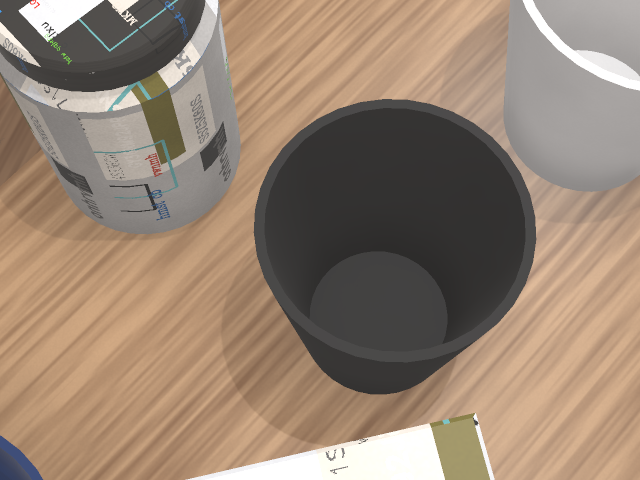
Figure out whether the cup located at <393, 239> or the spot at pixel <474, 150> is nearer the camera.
spot at pixel <474, 150>
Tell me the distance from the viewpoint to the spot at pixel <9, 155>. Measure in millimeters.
419
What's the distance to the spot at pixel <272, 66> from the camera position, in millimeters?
432
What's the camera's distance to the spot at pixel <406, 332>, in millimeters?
389
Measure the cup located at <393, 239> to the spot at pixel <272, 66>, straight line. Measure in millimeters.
93
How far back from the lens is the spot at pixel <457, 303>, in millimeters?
377
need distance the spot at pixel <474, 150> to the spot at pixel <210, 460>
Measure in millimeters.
145
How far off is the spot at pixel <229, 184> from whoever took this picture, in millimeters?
405
